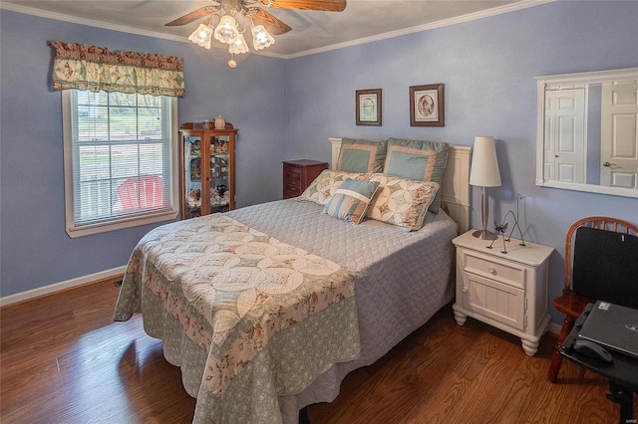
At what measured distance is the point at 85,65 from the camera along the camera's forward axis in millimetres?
3145

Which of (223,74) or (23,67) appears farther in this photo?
(223,74)

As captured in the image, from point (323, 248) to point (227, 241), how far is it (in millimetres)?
606

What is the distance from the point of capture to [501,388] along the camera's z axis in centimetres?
212

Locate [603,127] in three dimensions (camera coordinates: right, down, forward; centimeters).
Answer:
(174, -52, 232)

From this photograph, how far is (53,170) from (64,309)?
115 centimetres

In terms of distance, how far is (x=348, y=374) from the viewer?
2.25 meters

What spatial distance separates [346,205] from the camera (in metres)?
2.88

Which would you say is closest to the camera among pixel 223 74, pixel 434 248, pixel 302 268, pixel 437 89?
pixel 302 268

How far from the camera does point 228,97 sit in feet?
13.8

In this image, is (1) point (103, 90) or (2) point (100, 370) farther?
(1) point (103, 90)

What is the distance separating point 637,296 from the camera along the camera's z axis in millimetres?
2125

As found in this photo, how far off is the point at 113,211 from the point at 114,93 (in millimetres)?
1089

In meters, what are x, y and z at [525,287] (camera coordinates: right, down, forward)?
(1.30, 0.47, 2.38)

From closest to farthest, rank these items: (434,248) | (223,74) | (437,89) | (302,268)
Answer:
(302,268), (434,248), (437,89), (223,74)

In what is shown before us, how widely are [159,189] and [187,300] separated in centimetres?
240

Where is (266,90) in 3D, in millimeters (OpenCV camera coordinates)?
(-623, -1454, 4520)

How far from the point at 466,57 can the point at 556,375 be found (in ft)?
7.53

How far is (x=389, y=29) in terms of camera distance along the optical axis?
335cm

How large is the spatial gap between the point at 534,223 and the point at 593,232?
456 millimetres

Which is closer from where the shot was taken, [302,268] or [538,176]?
[302,268]

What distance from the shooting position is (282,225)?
2.79m

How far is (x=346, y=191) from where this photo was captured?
2.97m
